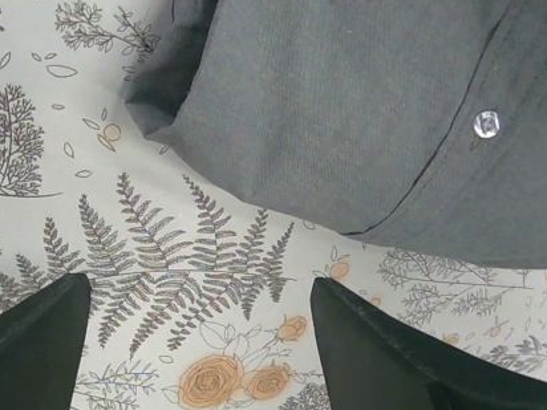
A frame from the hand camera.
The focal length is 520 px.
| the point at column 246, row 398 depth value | 315 millimeters |
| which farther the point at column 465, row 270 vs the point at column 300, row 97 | the point at column 465, row 270 |
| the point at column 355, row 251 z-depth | 306 millimeters |
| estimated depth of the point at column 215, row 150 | 189 millimeters |
